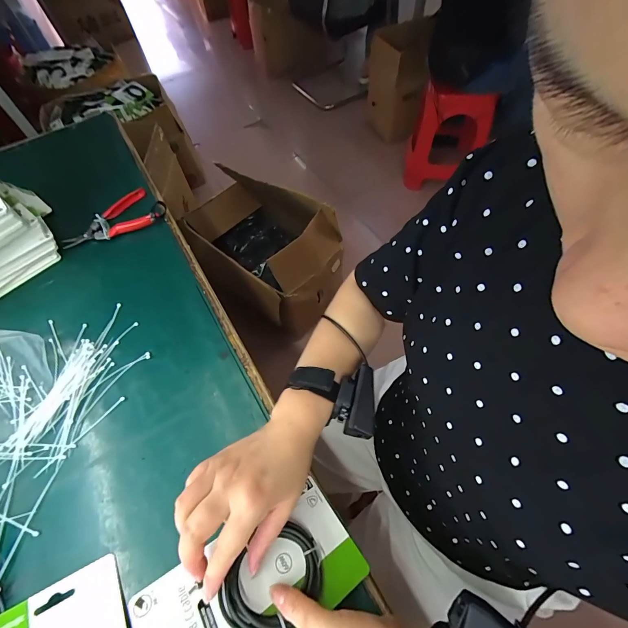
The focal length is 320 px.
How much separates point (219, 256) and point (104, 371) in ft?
2.549

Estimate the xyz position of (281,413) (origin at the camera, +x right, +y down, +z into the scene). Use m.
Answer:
(-0.033, 0.100, 0.322)

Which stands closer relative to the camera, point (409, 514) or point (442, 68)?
point (409, 514)

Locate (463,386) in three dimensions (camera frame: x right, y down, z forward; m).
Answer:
(0.125, 0.060, 0.266)

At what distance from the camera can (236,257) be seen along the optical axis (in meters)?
1.309

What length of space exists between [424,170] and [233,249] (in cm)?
106.1

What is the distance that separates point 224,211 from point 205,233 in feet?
0.406

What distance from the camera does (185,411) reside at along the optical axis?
0.389 metres

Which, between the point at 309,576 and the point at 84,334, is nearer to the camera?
the point at 309,576

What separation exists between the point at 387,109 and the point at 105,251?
68.12 inches

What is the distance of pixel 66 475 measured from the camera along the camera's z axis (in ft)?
1.191

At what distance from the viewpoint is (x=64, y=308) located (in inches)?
18.80

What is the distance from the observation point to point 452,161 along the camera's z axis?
1720mm

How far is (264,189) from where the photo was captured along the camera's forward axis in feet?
3.827

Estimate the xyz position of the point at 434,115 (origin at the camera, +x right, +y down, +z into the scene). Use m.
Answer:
(0.563, -0.924, 1.486)

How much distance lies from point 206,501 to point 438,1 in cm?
277.5

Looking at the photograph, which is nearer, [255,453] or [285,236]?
[255,453]

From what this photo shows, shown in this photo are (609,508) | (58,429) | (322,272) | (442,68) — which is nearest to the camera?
(609,508)

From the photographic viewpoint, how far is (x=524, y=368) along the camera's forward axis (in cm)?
21.9

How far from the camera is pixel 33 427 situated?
387 millimetres

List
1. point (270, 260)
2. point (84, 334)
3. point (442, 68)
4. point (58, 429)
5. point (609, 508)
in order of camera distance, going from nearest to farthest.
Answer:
point (609, 508) < point (58, 429) < point (84, 334) < point (270, 260) < point (442, 68)

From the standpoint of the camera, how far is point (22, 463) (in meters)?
0.369

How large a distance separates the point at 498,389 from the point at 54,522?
18.05 inches
